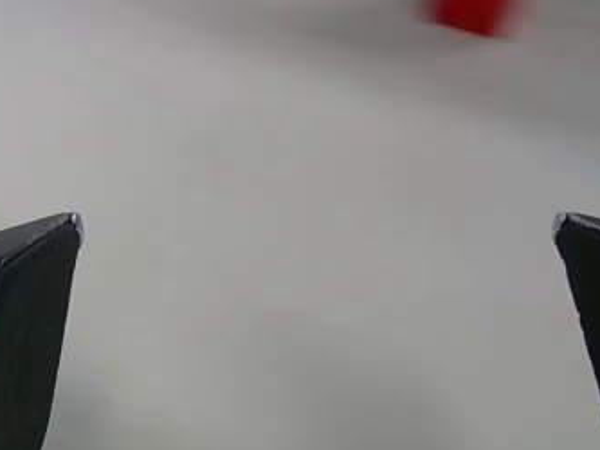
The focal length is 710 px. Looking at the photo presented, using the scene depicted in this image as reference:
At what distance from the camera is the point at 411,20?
0.891ft

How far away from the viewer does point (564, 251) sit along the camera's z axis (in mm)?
105

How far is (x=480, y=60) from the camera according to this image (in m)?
0.253

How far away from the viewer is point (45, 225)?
0.091 m

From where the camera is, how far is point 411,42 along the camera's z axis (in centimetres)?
26.2
